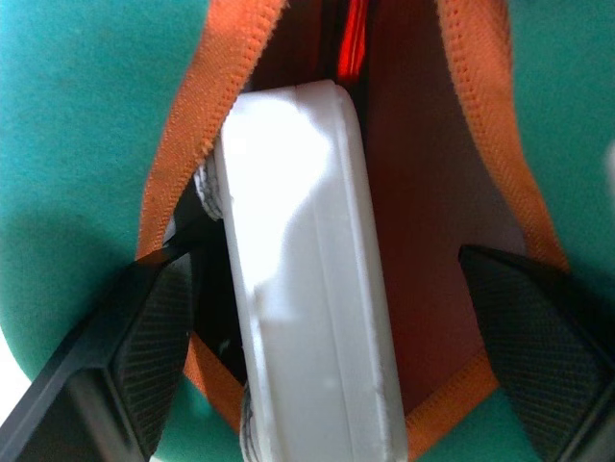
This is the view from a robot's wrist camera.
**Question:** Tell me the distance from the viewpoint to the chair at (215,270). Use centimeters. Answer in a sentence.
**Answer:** There isn't a chair in this view.

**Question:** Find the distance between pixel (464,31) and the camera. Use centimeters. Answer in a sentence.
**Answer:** Pixel (464,31) sits 6.7 centimeters from the camera.

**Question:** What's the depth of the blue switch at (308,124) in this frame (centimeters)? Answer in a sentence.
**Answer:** There isn't a blue switch in this view.

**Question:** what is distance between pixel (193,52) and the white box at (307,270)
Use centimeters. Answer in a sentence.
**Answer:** Pixel (193,52) and the white box at (307,270) are 4.3 centimeters apart.

